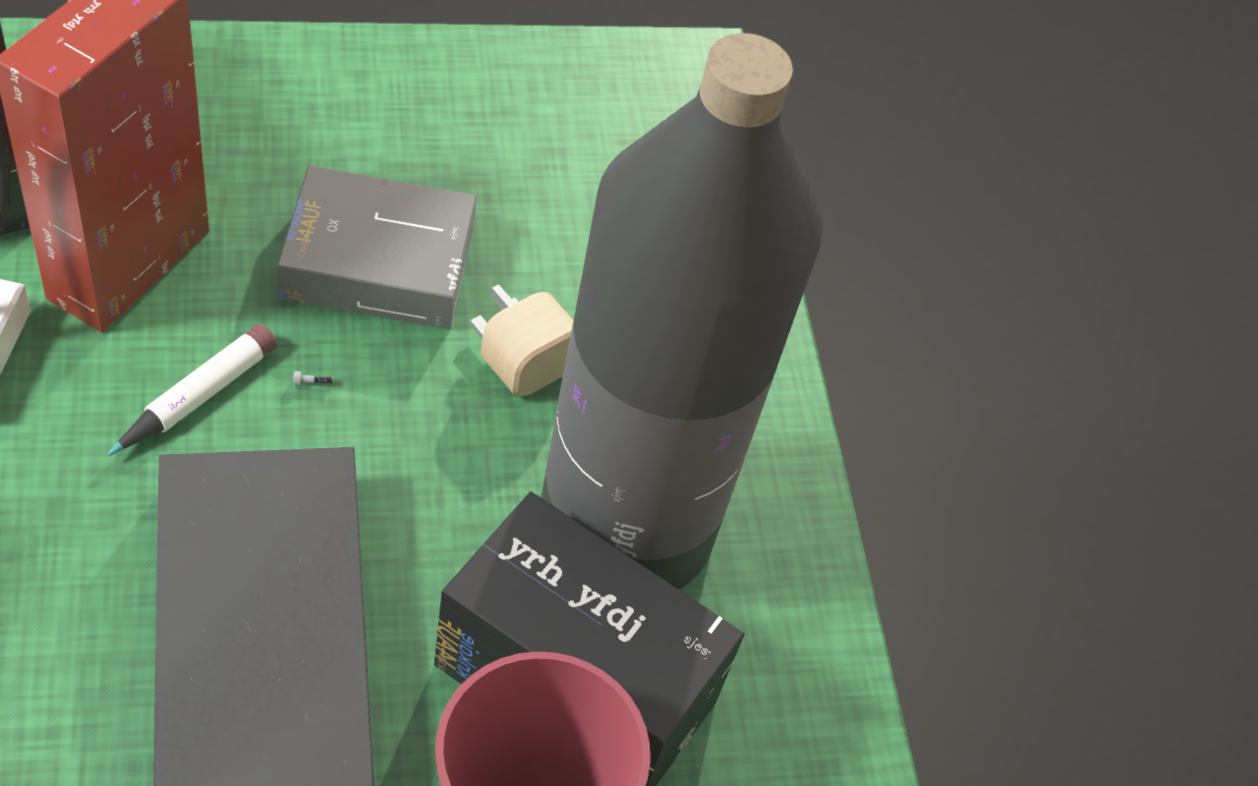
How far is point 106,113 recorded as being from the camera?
77.1 cm

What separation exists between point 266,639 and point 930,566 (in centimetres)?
129.5

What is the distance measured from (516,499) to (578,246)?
168 millimetres

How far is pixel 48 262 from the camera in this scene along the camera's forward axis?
84.5 centimetres

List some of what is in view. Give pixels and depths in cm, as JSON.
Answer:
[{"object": "bottle", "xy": [684, 314], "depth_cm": 64.2}, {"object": "marker", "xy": [200, 386], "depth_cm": 84.2}]

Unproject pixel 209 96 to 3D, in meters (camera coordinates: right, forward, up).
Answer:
(-0.237, 0.971, 0.167)

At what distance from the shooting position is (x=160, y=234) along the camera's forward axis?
0.870 meters

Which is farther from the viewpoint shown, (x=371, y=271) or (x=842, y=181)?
(x=842, y=181)

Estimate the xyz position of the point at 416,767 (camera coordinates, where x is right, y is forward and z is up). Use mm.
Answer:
(-94, 760, -166)

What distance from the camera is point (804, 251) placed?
0.646 m

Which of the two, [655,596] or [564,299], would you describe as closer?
[655,596]

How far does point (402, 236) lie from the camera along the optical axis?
0.896 m

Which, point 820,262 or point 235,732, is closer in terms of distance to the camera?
point 235,732

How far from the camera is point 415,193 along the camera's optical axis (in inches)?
35.98

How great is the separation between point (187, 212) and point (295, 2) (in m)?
1.519

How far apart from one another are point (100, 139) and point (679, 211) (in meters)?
0.304

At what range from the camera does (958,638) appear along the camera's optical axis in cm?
189.6

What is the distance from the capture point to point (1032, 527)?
1995 mm
